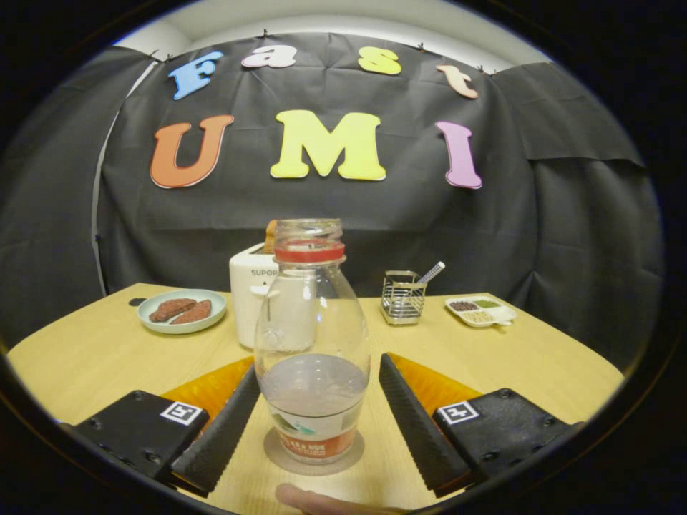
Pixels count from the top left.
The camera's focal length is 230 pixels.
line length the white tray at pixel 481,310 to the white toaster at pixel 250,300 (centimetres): 47.8
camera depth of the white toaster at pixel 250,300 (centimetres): 28.3
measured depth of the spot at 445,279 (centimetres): 71.9
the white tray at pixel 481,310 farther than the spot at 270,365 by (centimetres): 36.5
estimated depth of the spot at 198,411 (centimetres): 5.9
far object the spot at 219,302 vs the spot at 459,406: spot at 219,302
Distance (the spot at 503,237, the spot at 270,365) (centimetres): 92.5
